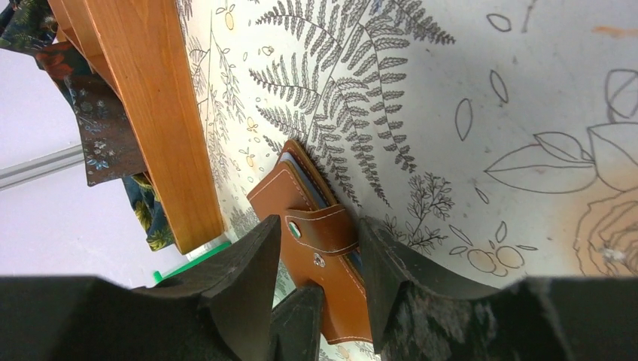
how far away is the brown card holder @ <317, 229> from the camera in this shot
Give it in cm. Tell me briefly.
Answer: The range from the camera to the brown card holder @ <317, 229> is 15.0 centimeters.
